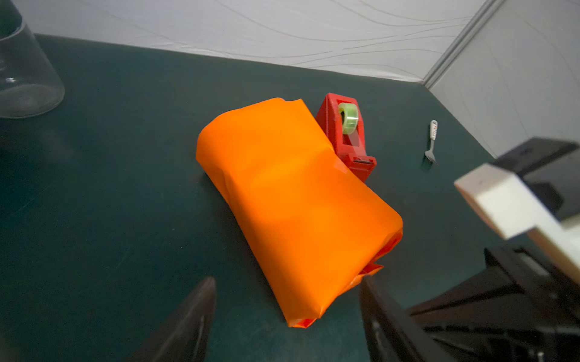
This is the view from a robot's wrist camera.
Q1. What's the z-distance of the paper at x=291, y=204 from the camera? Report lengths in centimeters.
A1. Somewhere near 20.5 cm.

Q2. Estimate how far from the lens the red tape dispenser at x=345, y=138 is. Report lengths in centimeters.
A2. 32.5 cm from the camera.

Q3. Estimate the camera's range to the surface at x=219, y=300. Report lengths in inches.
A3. About 8.1 in from the camera.

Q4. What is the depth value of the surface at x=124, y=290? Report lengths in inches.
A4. It's roughly 7.6 in from the lens.

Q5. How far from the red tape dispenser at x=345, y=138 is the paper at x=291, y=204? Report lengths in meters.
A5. Somewhere around 0.170 m.

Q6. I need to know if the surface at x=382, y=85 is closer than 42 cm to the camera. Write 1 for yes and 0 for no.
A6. 0

